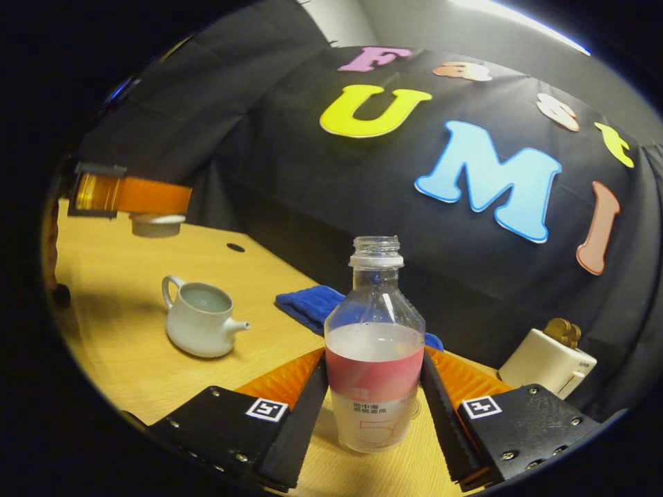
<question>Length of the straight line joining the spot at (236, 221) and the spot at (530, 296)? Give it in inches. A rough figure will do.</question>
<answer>35 inches</answer>
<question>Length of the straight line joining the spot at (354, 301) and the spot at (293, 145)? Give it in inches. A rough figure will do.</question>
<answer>25 inches</answer>
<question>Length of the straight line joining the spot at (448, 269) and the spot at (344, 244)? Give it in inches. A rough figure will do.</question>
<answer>10 inches</answer>
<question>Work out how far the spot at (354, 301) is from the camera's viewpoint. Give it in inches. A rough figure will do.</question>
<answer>4 inches</answer>
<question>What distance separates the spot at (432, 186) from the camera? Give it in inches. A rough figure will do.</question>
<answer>17 inches</answer>
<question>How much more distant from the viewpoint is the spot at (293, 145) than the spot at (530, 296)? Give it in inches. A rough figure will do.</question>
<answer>11 inches</answer>
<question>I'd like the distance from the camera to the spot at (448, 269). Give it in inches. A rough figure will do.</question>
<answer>17 inches</answer>
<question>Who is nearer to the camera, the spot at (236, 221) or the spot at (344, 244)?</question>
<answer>the spot at (344, 244)</answer>
